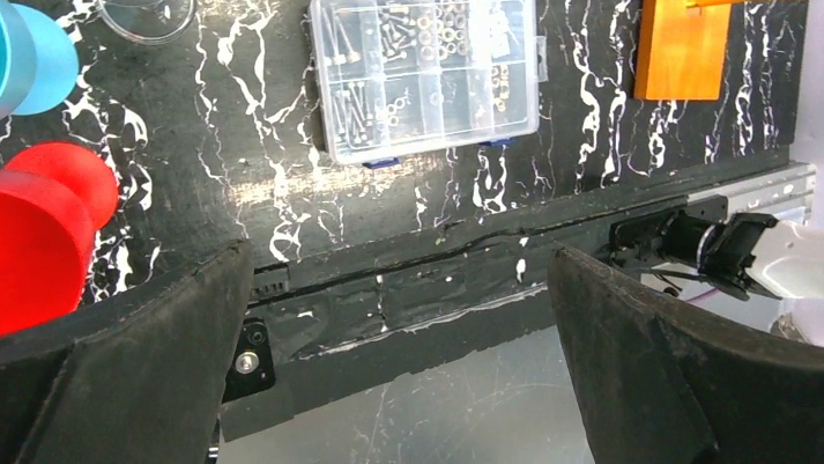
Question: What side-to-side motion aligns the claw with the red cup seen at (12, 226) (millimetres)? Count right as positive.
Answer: -201

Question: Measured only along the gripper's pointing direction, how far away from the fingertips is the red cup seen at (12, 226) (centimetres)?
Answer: 6.7

